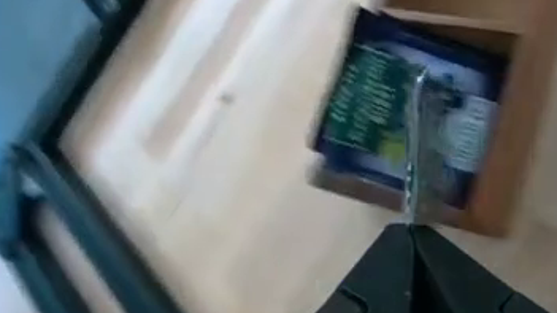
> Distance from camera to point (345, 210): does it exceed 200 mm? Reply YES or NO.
YES
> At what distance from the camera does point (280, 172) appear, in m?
About 0.302 m from the camera.
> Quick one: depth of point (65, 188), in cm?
38.1 cm from the camera.
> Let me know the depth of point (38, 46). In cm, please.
About 216.1 cm from the camera.
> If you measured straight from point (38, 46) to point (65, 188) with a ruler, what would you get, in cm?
Approximately 198.5 cm.
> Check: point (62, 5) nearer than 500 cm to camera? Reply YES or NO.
YES
